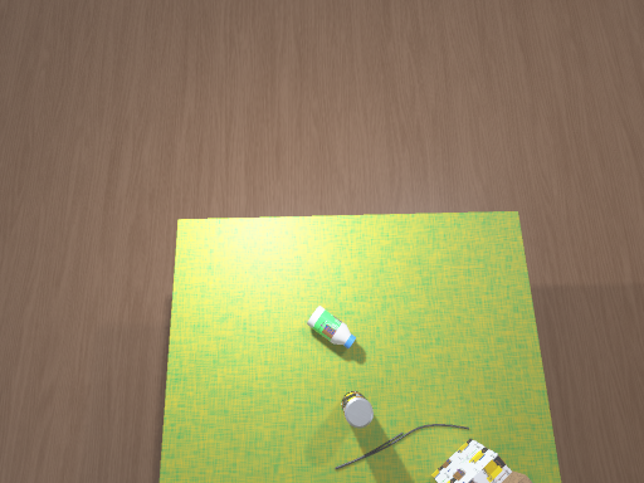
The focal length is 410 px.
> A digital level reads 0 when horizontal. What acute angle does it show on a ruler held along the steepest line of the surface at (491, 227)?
0 deg
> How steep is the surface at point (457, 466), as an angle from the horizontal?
90 deg
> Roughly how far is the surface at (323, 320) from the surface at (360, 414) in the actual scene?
20.7 cm
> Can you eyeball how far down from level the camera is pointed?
75 deg
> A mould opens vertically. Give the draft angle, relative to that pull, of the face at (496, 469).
90 deg
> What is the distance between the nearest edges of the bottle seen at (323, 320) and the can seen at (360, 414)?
8.8 cm
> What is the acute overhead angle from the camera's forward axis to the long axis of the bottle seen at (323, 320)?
54 deg
